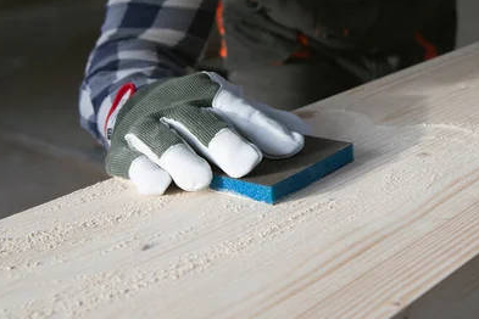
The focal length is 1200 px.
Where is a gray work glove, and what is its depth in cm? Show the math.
Location: (194, 133)
Opposite edges: (109, 138), (304, 128)
Size in pixels = sqrt((304 - 109)**2 + (138 - 128)**2) = 195 px
Real size ~ 15.9 cm
Distance = focal length * real size / size in pixels = 1200 * 15.9 / 195 = 97.8 cm
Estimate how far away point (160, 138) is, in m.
0.963
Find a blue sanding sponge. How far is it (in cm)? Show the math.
Location: (288, 171)
Opposite edges: (210, 188), (352, 150)
Size in pixels = sqrt((352 - 210)**2 + (188 - 150)**2) = 147 px
Real size ~ 11.7 cm
Distance = focal length * real size / size in pixels = 1200 * 11.7 / 147 = 95.5 cm
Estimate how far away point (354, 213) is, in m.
0.899
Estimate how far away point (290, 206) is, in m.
0.922
